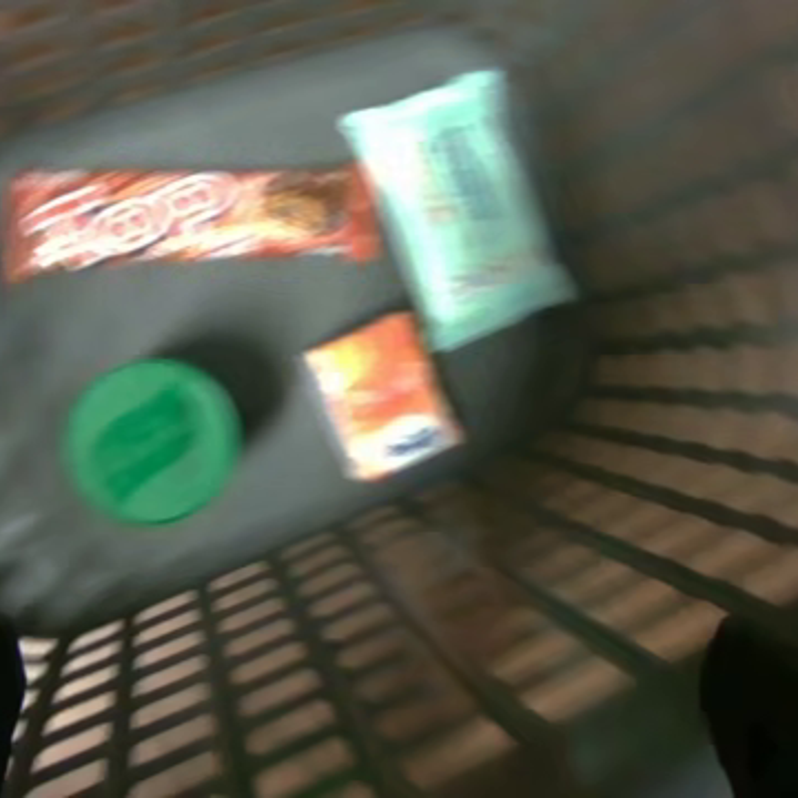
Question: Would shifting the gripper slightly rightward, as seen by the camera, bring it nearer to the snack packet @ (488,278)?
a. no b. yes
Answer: b

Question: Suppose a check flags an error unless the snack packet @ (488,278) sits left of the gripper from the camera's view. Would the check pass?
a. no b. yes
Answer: a

